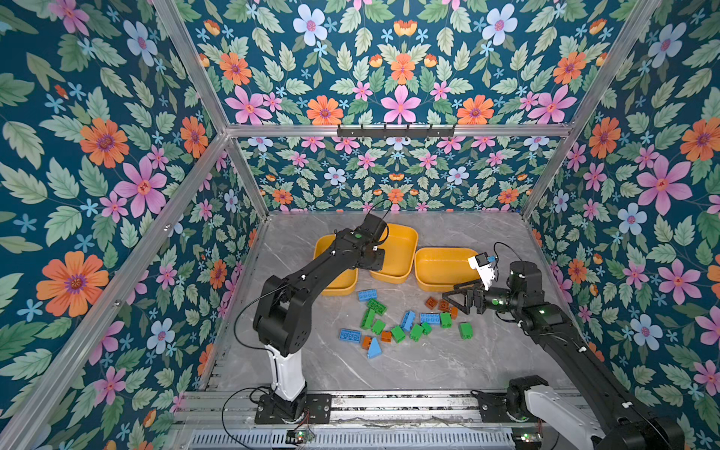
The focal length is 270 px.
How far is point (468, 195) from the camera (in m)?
1.191
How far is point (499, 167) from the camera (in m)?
1.081
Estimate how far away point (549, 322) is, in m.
0.553
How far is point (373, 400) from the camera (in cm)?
77.6
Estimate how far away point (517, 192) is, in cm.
117.8
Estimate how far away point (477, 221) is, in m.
1.195
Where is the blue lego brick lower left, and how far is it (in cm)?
(355, 337), 86.3 cm
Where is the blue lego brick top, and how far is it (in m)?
(365, 295), 0.956 m
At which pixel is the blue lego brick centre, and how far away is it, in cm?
(407, 320), 87.9 cm
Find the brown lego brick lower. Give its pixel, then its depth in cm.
(386, 336), 87.5 cm
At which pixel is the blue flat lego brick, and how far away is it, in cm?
(430, 318), 89.8 cm
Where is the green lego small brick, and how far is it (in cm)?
(416, 330), 86.9 cm
